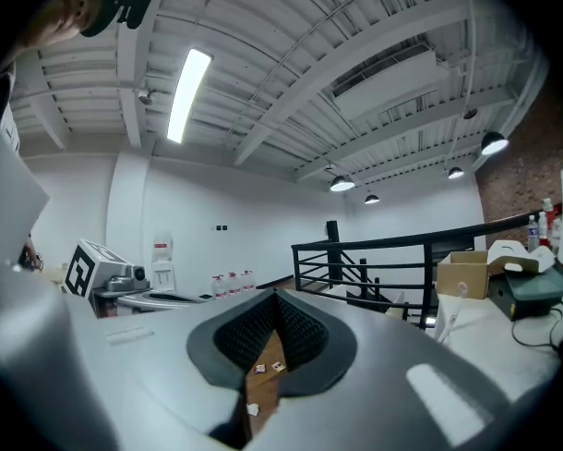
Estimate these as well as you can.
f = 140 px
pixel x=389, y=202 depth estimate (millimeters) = 4789
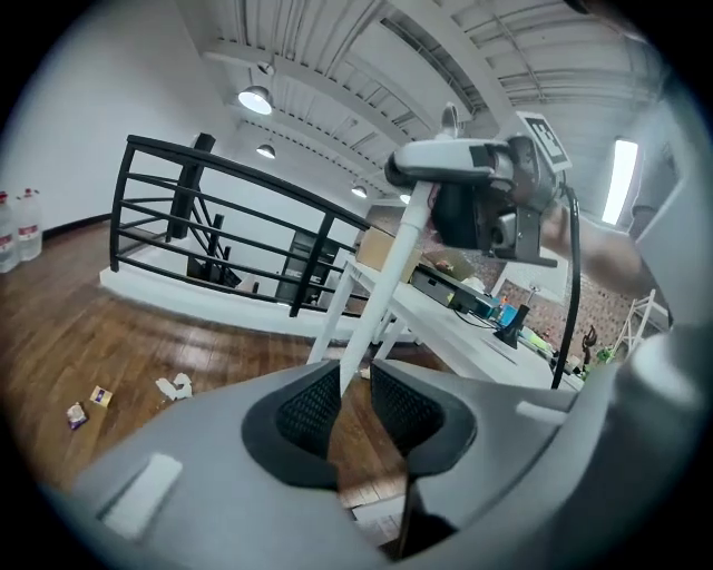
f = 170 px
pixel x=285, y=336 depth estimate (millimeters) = 1157
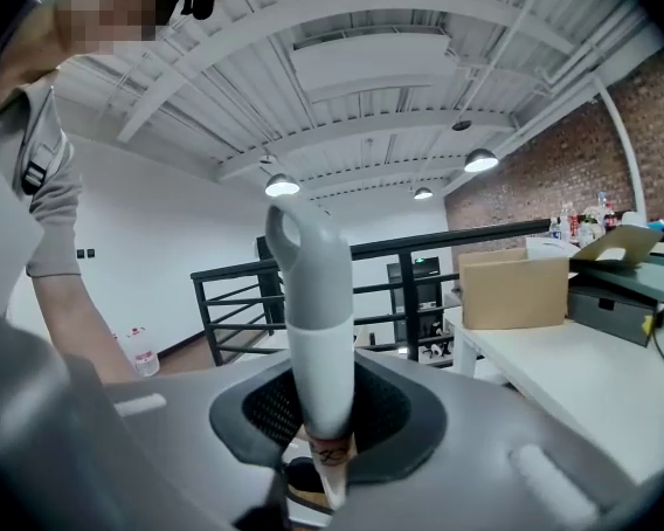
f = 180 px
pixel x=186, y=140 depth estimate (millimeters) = 1881
